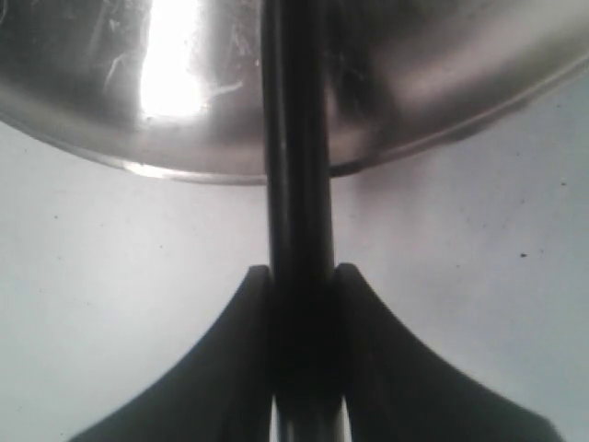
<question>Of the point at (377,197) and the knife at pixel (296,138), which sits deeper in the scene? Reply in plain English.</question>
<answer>As for the point at (377,197) and the knife at pixel (296,138), the farther away is the point at (377,197).</answer>
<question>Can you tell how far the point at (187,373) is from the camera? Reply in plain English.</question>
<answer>Along the camera's viewing axis, the point at (187,373) is 7.4 centimeters out.</answer>
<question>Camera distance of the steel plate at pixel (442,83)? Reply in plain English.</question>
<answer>Along the camera's viewing axis, the steel plate at pixel (442,83) is 11.6 centimeters out.</answer>
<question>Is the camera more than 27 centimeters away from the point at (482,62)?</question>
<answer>no</answer>
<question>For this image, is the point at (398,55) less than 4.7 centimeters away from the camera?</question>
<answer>no</answer>
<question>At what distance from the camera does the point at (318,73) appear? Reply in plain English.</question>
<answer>The point at (318,73) has a depth from the camera of 10.4 centimeters.</answer>
